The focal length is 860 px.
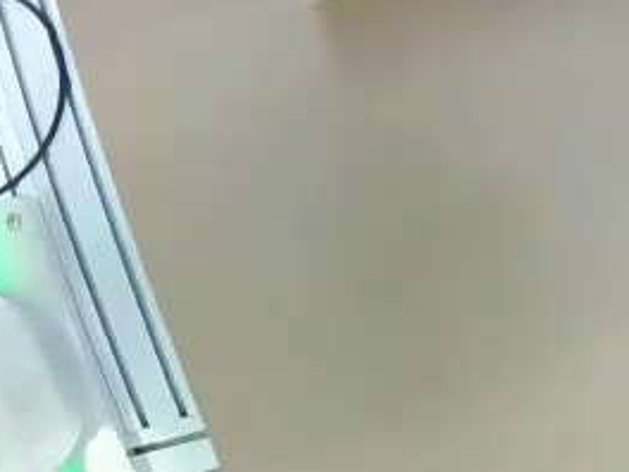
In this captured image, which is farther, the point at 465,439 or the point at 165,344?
the point at 165,344

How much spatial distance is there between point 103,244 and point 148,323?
6.0 cm

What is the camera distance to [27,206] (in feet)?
1.80

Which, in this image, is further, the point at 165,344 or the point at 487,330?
the point at 165,344

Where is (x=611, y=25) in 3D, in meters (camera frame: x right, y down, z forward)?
(0.127, -0.096, 0.352)

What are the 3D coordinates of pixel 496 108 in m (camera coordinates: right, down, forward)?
(0.078, -0.057, 0.365)

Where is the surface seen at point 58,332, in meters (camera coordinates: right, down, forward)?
(-0.174, 0.061, 0.557)

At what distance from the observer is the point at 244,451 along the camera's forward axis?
1.345ft

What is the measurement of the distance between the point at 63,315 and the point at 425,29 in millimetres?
324

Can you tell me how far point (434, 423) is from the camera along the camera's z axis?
39.6cm

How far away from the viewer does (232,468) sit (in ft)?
1.35

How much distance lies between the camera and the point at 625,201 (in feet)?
1.20

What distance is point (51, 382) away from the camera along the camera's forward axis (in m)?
0.54

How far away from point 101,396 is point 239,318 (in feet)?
0.71

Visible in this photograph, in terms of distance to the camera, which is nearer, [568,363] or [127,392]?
[568,363]

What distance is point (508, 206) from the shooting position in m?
0.37

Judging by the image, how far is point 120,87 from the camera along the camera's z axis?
38.3cm

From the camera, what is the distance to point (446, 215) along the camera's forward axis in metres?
0.38

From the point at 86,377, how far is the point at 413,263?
28.3 cm

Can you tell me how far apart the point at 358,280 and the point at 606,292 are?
0.11m

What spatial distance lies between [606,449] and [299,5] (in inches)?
10.00
